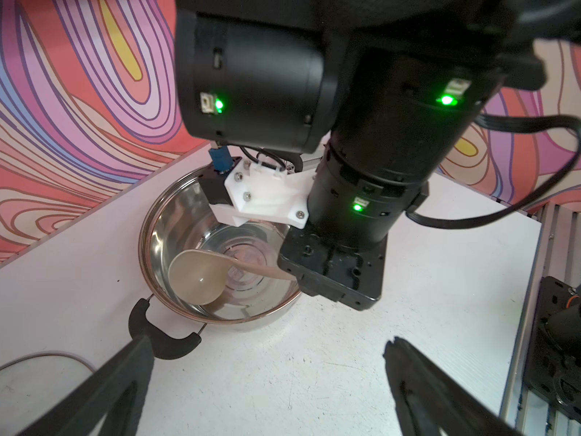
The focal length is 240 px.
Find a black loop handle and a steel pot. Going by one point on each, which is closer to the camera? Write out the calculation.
Black loop handle: pixel (170, 348), depth ≈ 24.9 cm
Steel pot: pixel (182, 226), depth ≈ 40.2 cm
Compare the depths: 24.9 < 40.2
Closer: black loop handle
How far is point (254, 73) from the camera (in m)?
0.09
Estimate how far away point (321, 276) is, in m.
0.15
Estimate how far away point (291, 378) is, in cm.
33.5
